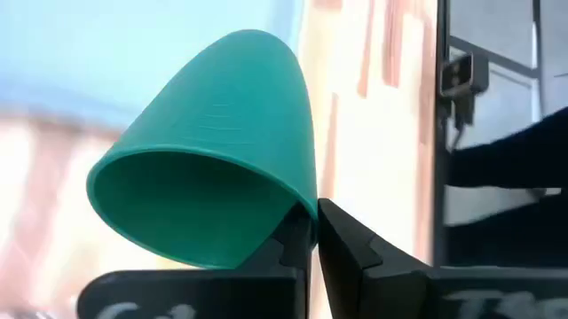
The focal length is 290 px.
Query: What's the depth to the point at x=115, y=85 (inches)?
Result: Roughly 10.2 in.
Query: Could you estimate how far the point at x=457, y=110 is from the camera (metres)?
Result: Roughly 0.350 m.
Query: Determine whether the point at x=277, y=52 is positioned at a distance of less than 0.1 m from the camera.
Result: No.
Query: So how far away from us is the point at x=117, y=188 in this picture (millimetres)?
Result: Roughly 108 mm.
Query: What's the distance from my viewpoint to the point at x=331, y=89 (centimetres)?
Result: Roughly 32.6 cm.
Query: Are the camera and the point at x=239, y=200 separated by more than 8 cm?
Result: Yes.
